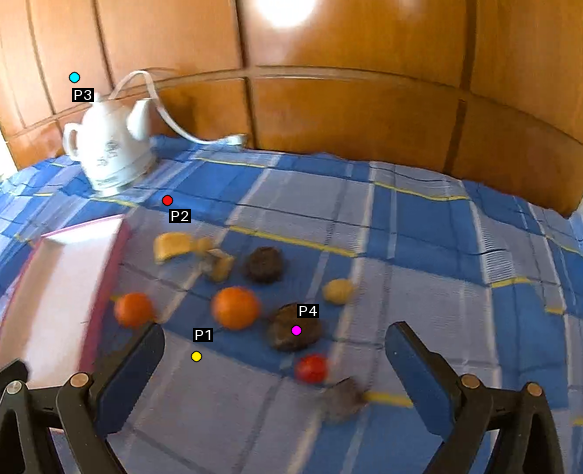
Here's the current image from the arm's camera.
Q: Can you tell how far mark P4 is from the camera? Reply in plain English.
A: I'd estimate 217mm.
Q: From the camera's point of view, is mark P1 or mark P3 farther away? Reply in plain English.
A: Mark P3, by depth.
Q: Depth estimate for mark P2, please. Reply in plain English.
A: About 389mm.
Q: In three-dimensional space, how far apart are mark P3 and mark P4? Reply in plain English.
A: That's roughly 860mm.
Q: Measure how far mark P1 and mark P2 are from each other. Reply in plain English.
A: About 261mm.
